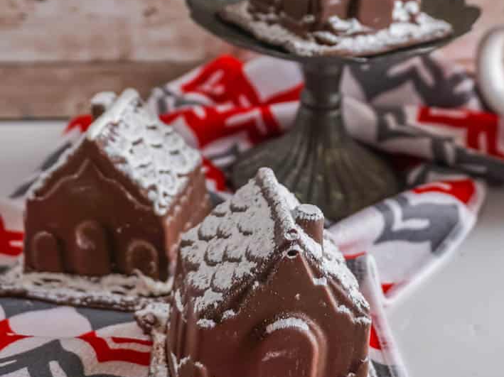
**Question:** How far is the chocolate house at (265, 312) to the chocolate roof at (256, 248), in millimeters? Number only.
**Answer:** 19

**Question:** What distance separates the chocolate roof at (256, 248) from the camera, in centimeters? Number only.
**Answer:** 41.8

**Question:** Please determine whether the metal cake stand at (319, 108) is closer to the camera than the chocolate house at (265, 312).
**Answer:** No.

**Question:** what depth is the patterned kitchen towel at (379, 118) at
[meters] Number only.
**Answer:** 0.623

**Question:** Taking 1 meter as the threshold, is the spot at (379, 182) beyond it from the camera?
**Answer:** No.

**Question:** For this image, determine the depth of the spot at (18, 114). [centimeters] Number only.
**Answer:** 71.2

